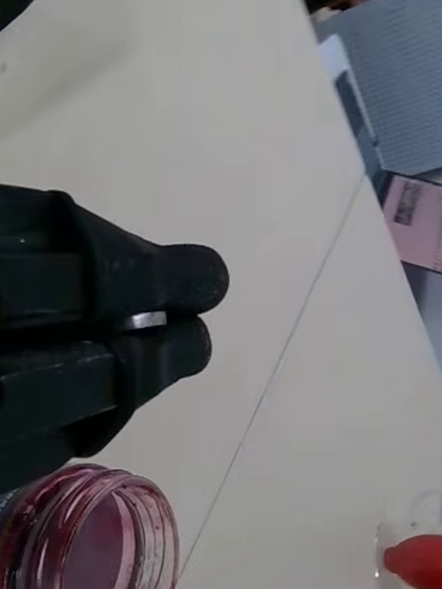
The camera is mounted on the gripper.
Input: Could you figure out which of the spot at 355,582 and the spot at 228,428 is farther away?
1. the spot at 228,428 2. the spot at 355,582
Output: 2
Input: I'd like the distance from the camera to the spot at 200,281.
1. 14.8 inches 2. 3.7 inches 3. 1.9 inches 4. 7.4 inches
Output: 2
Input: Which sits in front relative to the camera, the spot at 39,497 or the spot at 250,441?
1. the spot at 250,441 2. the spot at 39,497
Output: 2
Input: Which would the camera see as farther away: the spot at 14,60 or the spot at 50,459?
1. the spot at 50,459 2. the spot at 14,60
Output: 2
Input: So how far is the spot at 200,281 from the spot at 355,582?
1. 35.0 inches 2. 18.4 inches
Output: 2
